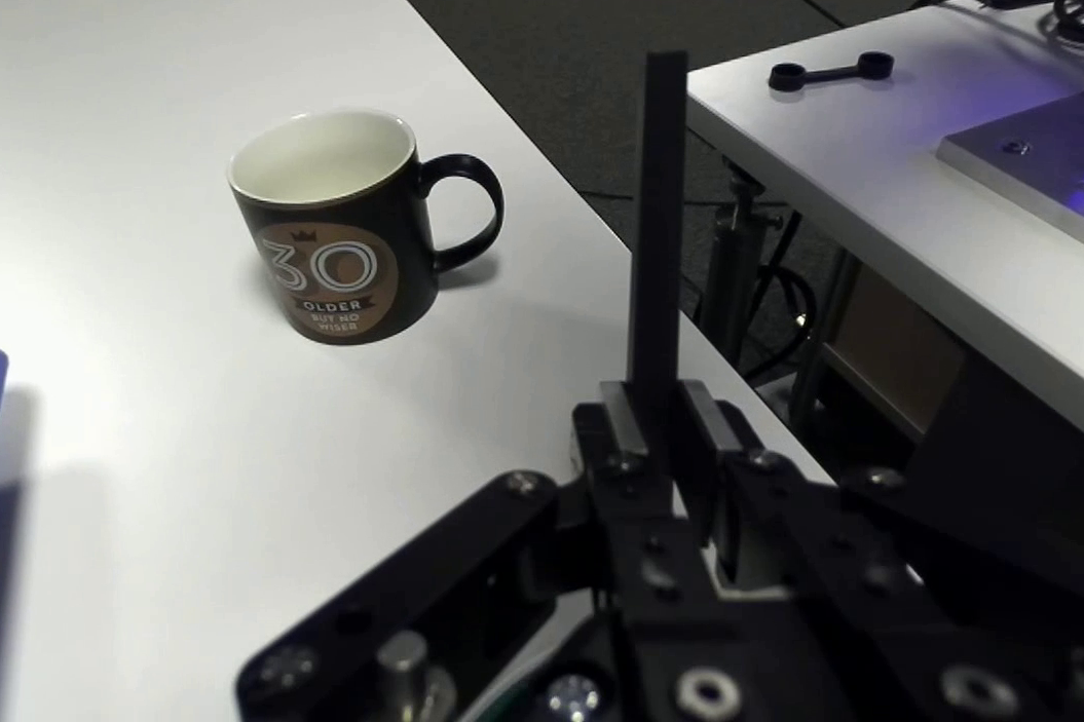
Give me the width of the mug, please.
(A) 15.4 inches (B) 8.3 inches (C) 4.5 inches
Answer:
(C)
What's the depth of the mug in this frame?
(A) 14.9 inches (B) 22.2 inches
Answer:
(A)
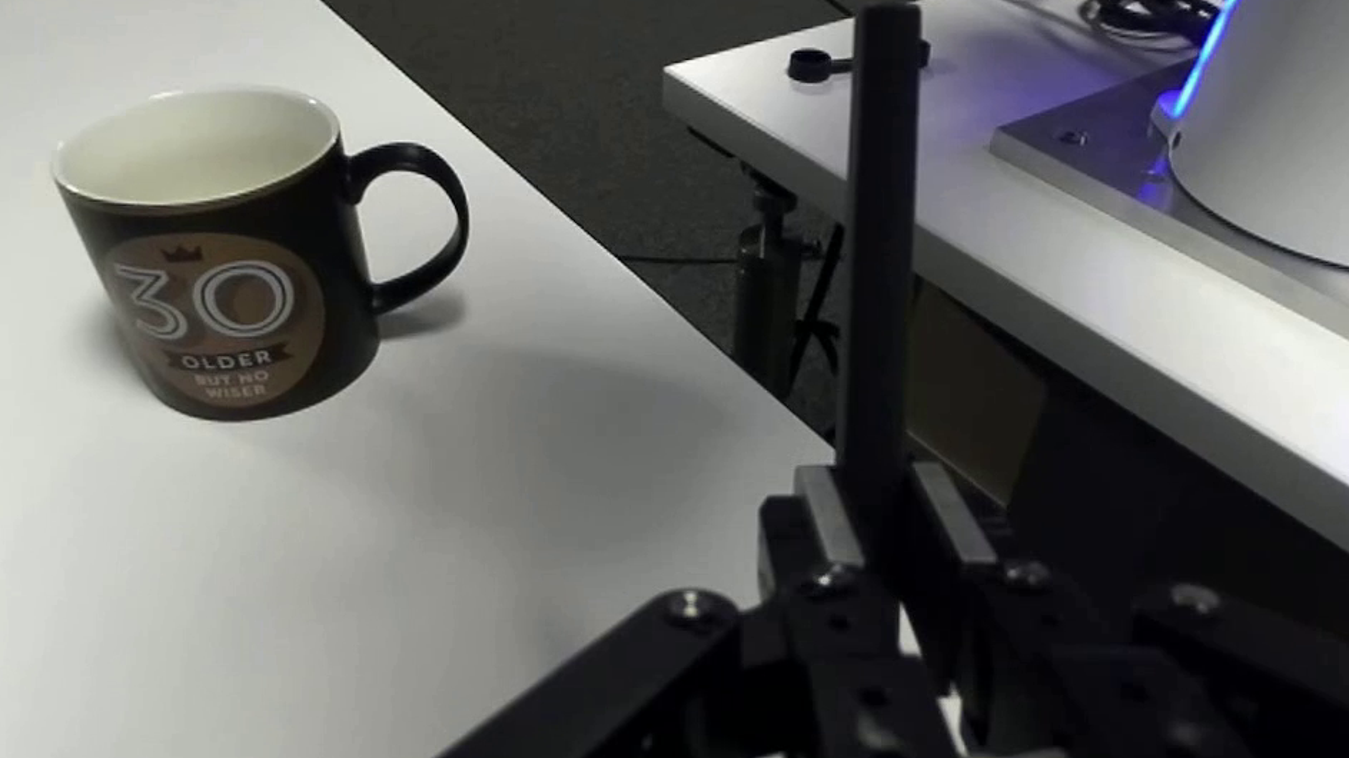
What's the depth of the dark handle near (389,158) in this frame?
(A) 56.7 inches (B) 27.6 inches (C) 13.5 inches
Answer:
(C)
